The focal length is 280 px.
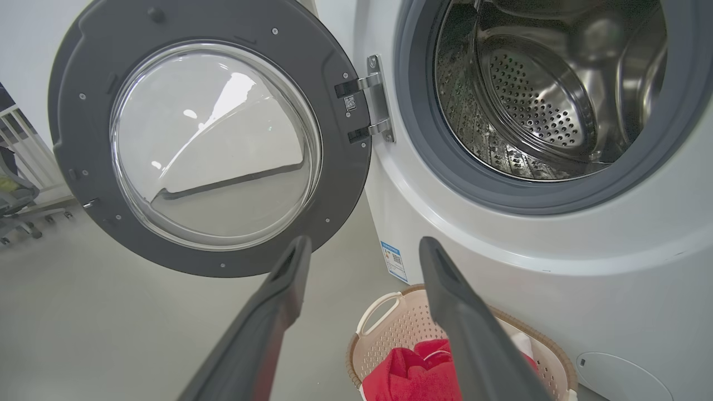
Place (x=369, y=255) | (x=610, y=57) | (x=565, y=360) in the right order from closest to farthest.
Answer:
(x=565, y=360) < (x=610, y=57) < (x=369, y=255)

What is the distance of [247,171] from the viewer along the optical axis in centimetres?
38.4

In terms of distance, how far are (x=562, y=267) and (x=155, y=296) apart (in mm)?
1091

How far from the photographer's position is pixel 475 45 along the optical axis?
572 mm

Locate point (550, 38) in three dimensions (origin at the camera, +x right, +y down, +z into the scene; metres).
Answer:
(0.353, -0.285, 0.474)

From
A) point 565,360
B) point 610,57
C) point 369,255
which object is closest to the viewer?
point 565,360

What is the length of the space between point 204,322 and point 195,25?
712mm

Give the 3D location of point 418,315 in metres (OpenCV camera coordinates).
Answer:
(0.116, 0.212, 0.489)

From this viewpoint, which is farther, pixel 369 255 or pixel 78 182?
pixel 369 255

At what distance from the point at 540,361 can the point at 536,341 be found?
0.081 ft

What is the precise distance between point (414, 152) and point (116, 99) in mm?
410

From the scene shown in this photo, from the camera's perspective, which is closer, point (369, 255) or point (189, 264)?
point (189, 264)

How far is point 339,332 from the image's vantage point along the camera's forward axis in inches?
23.46

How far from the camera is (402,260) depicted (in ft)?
1.99

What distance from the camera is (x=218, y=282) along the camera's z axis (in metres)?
0.87

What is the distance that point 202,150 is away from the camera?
352mm

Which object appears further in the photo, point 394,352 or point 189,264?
point 189,264

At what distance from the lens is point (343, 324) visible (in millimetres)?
609

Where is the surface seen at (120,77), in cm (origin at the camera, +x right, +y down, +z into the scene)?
(-28.6, -14.7, 32.5)

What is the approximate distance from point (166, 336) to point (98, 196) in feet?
1.74

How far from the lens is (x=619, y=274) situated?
0.884 feet

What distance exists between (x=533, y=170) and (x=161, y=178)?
2.128 feet

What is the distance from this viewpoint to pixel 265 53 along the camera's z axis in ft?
1.16
